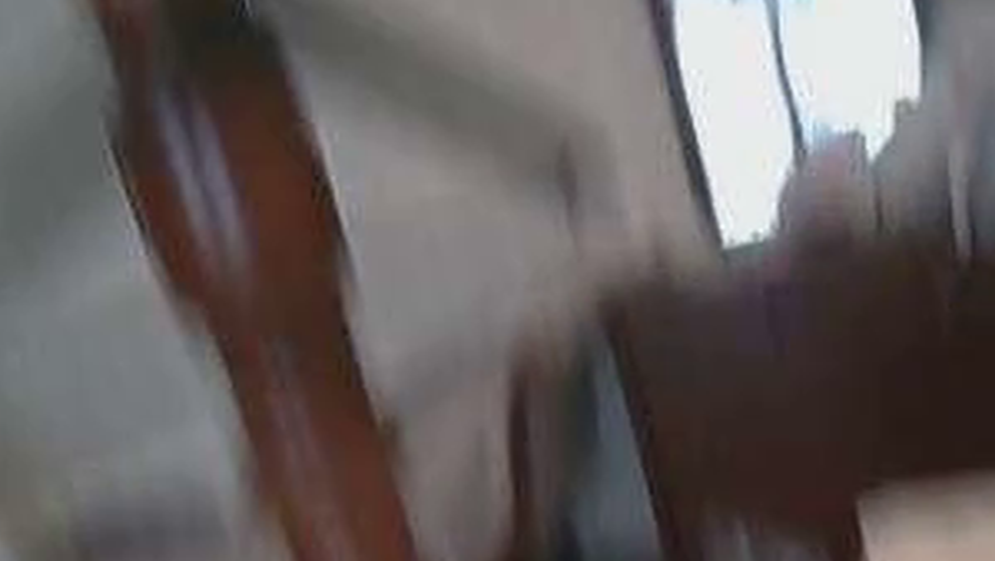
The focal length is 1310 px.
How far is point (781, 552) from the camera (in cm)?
317.4
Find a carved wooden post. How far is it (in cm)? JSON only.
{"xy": [213, 147], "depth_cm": 51.4}
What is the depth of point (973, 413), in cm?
304.2
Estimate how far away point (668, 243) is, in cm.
337.3
